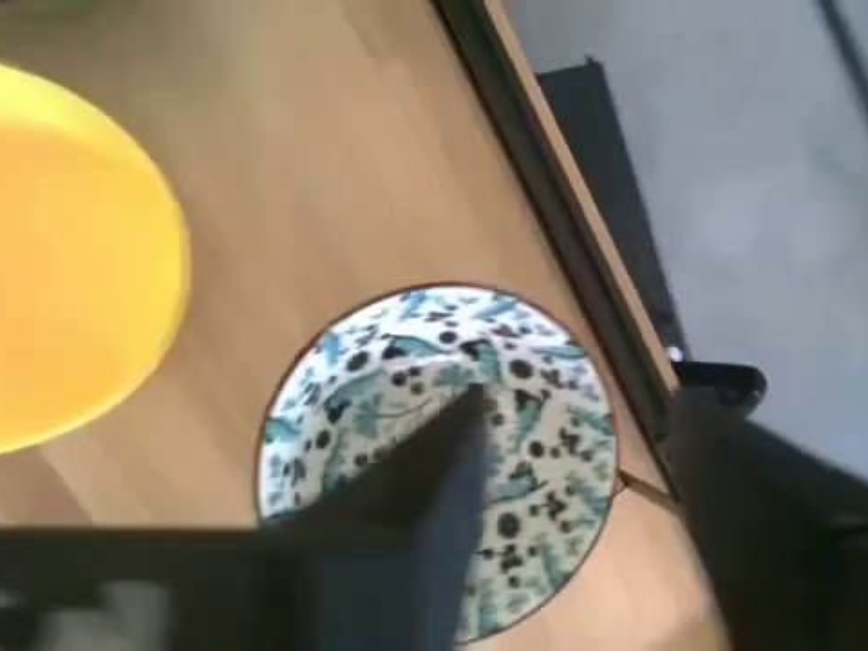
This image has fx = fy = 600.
Would the tool's pointing direction hit within 0.79 in of the patterned bowl located at 440,337?
Options: Yes | No
No

To line the hand up with the yellow bowl located at 66,223, how far left or right, and how far up or down?
Options: right by 7.7 in, up by 0.5 in | left by 7.7 in, up by 0.5 in
left by 7.7 in, up by 0.5 in

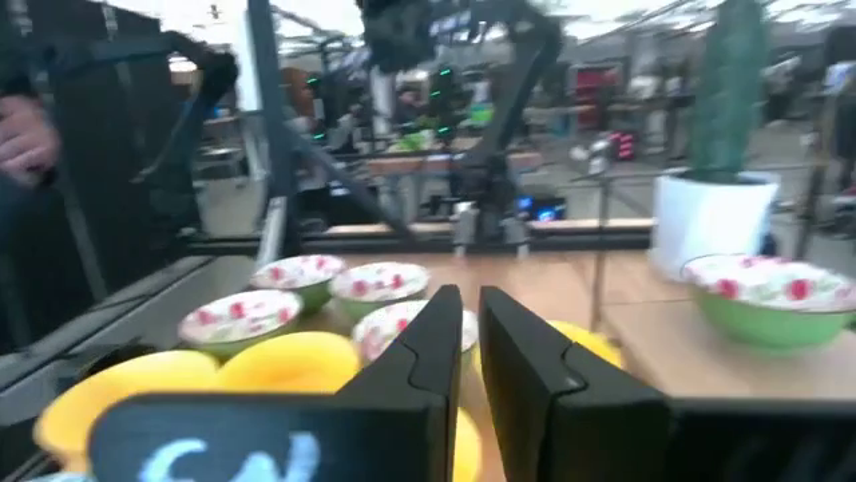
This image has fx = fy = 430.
To line the hand up with the patterned bowl located at 785,319, how far left or right, and how far up or down?
Options: right by 11.2 in, up by 5.1 in | right by 11.2 in, down by 5.1 in | left by 11.2 in, up by 5.1 in | left by 11.2 in, down by 5.1 in
right by 11.2 in, down by 5.1 in

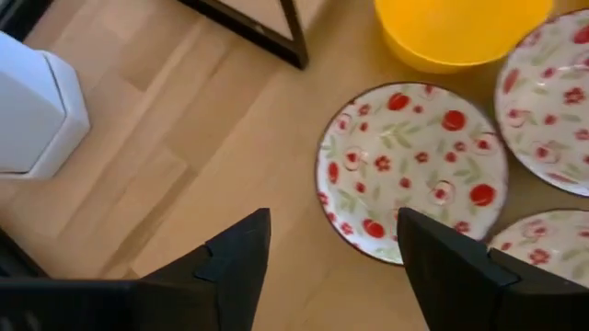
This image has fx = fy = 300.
To line the hand up with the yellow bowl located at 448,36, how far left or right, and how far up or down?
Options: right by 4.8 in, up by 3.0 in | left by 4.8 in, up by 3.0 in | left by 4.8 in, down by 3.0 in | right by 4.8 in, down by 3.0 in
right by 4.8 in, up by 3.0 in

